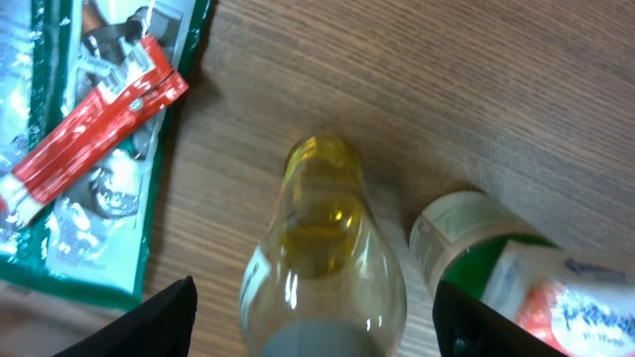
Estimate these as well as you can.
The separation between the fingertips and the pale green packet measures 20.4 cm.
